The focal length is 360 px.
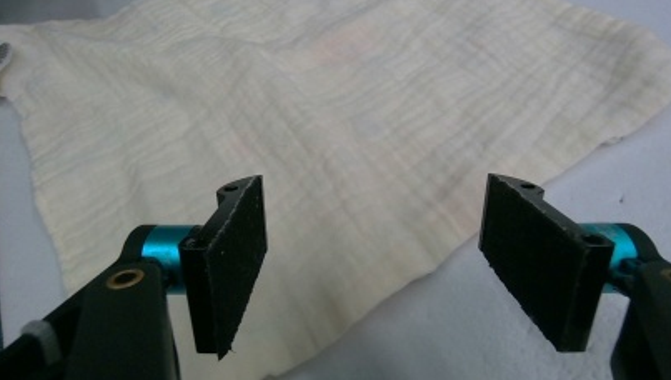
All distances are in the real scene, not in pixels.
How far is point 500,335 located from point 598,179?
3.06 inches

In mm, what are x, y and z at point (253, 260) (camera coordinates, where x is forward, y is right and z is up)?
(86, -19, -17)

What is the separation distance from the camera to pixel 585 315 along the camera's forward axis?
0.221 feet

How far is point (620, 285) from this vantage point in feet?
0.22

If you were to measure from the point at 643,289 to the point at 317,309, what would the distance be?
0.09 m

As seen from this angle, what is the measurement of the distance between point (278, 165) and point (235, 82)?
0.06 metres

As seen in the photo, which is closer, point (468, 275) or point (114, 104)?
point (468, 275)

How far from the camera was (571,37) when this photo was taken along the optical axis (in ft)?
0.62

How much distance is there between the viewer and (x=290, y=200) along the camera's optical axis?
15.4 centimetres

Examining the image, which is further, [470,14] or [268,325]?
[470,14]

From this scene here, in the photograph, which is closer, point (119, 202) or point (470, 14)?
point (119, 202)

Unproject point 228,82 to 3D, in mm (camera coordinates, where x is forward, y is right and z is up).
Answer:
(197, -58, 59)

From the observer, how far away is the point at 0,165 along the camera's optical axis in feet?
0.65

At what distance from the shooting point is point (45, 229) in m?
0.17

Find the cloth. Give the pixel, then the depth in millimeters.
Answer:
(332, 112), 181 millimeters

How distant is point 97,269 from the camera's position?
0.15m

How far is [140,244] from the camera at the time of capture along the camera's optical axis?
75 mm
